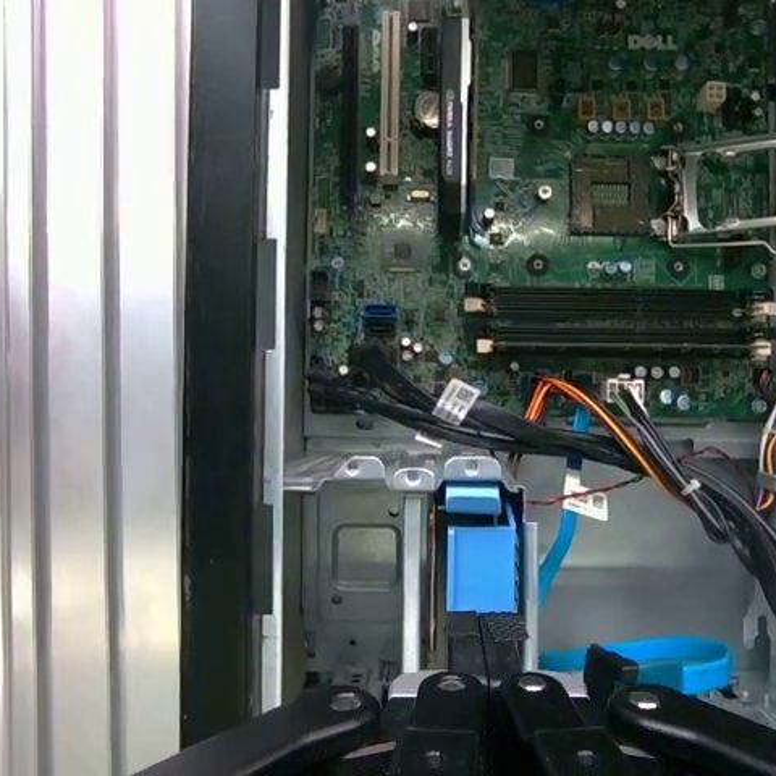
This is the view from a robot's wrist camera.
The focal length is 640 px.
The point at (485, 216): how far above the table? 2.3cm
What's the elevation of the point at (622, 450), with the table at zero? 6.0cm
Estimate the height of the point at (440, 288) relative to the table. 1.6cm
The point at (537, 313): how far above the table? 2.6cm
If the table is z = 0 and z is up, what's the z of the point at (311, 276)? 2.5cm
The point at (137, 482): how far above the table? 0.0cm
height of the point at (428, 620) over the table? 15.1cm
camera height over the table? 35.2cm
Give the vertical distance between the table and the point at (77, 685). 0.0cm
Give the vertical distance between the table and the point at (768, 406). 1.6cm
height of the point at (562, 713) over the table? 24.5cm
